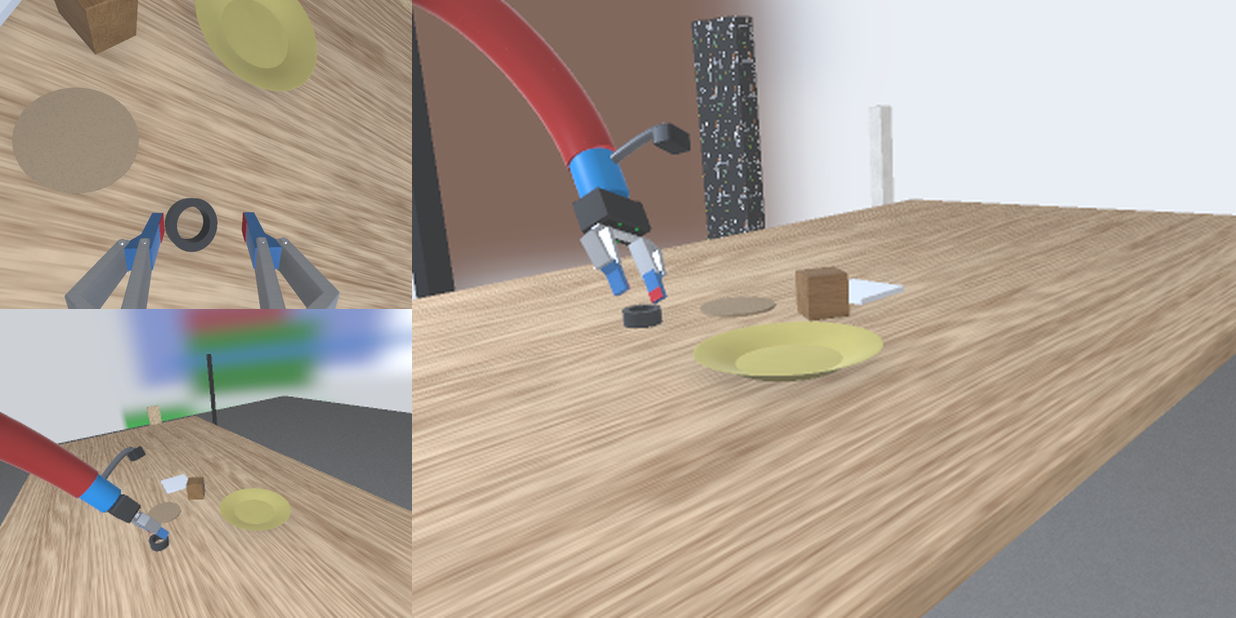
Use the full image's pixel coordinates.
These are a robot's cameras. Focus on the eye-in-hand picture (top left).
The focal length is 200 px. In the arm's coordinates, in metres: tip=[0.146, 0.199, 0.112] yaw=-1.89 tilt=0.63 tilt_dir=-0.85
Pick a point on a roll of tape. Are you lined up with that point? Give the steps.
Roll of tape: pixel (205, 230)
Where the gripper would land if lowered straight down: (191, 217)
Gap right in the image ≈ 0.011 m
Gap up in the image ≈ -0.011 m
Image right, in the arm's axes = (cos(yaw), sin(yaw)) = (cos(-1.89), sin(-1.89)) = (-0.314, -0.949)
Image up, in the arm's axes = (-sin(yaw), cos(yaw)) = (0.949, -0.314)
Move = gap right × image right + gap up × image up = 0.011 × (-0.314, -0.949) + (-0.011) × (0.949, -0.314) = (-0.014, -0.007) m
Goal = tip + move = (0.146, 0.199) + (-0.014, -0.007) = (0.132, 0.192) m
Distance to move = √((-0.014)² + (-0.007)²) = 0.016 m
Lined up (within 0.02 m)? 0.016 < 0.02, so yes
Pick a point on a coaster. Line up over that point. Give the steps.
Coaster: pixel (75, 140)
Where the gripper would land if lowered straight down: (191, 217)
Gap right in the image ≈ -0.109 m
Gap up in the image ≈ 0.070 m
Image right, in the arm's axes = (cos(yaw), sin(yaw)) = (cos(-1.89), sin(-1.89)) = (-0.314, -0.949)
Image up, in the arm's axes = (-sin(yaw), cos(yaw)) = (0.949, -0.314)
Move = gap right × image right + gap up × image up = -0.109 × (-0.314, -0.949) + 0.070 × (0.949, -0.314) = (0.101, 0.081) m
Goal = tip + move = (0.146, 0.199) + (0.101, 0.081) = (0.247, 0.280) m
Distance to move = √(0.101² + 0.081²) = 0.129 m
Lined up before the move (within 0.02 m)? 0.129 ≥ 0.02, so no
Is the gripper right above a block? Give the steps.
Block: pixel (100, 20)
Where the gripper would land if lowered straight down: (191, 217)
Gap right in the image ≈ -0.094 m
Gap up in the image ≈ 0.169 m
Image right, in the arm's axes = (cos(yaw), sin(yaw)) = (cos(-1.89), sin(-1.89)) = (-0.314, -0.949)
Image up, in the arm's axes = (-sin(yaw), cos(yaw)) = (0.949, -0.314)
Move = gap right × image right + gap up × image up = -0.094 × (-0.314, -0.949) + 0.169 × (0.949, -0.314) = (0.190, 0.036) m
Goal = tip + move = (0.146, 0.199) + (0.190, 0.036) = (0.336, 0.235) m
Distance to move = √(0.190² + 0.036²) = 0.193 m
Lined up (within 0.02 m)? 0.193 ≥ 0.02, so no
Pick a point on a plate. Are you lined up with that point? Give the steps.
Plate: pixel (261, 40)
Where the gripper would land if lowered straight down: (191, 217)
Gap right in the image ≈ 0.099 m
Gap up in the image ≈ 0.237 m
Image right, in the arm's axes = (cos(yaw), sin(yaw)) = (cos(-1.89), sin(-1.89)) = (-0.314, -0.949)
Image up, in the arm's axes = (-sin(yaw), cos(yaw)) = (0.949, -0.314)
Move = gap right × image right + gap up × image up = 0.099 × (-0.314, -0.949) + 0.237 × (0.949, -0.314) = (0.194, -0.168) m
Goal = tip + move = (0.146, 0.199) + (0.194, -0.168) = (0.340, 0.031) m
Distance to move = √(0.194² + (-0.168)²) = 0.257 m
Lined up (within 0.02 m)? 0.257 ≥ 0.02, so no
